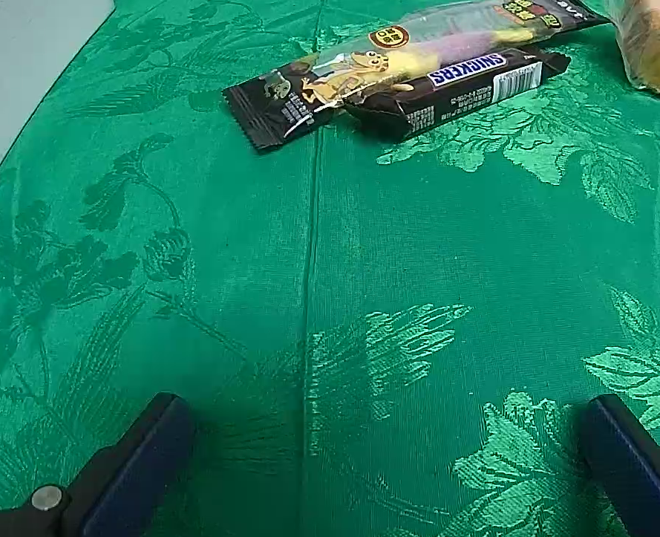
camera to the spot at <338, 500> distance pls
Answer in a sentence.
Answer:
That's 100 millimetres.
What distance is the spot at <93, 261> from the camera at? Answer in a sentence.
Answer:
It's roughly 153 millimetres from the lens.
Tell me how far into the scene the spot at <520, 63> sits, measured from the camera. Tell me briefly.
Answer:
177 millimetres from the camera.
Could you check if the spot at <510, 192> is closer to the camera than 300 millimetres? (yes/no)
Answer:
yes
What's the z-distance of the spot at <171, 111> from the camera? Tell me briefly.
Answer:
About 203 millimetres from the camera.
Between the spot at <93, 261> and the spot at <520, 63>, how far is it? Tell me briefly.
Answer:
Close to 194 millimetres.
